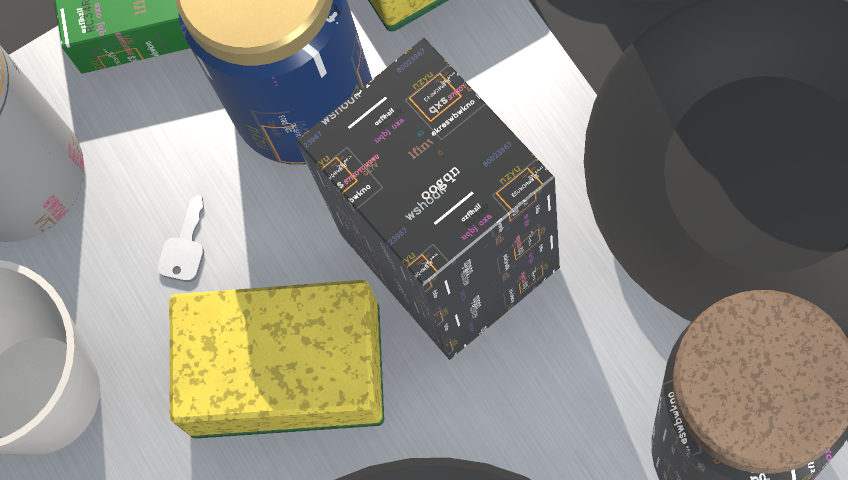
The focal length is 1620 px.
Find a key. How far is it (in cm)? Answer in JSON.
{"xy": [184, 248], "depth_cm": 73.6}
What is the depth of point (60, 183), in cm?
72.6
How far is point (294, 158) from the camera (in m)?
0.73
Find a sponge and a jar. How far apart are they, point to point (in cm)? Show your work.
Sponge: at (275, 359), depth ≈ 68.0 cm
Jar: at (753, 392), depth ≈ 55.2 cm
Gap in the image plane ≈ 17.4 cm
Depth gap = 68.0 − 55.2 = 12.8 cm
Straight-line distance = √(gap in the image plane² + depth gap²) = √(17.4² + 12.8²) = 21.6 cm
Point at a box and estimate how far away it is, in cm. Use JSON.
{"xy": [436, 196], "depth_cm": 60.6}
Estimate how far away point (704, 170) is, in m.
0.72
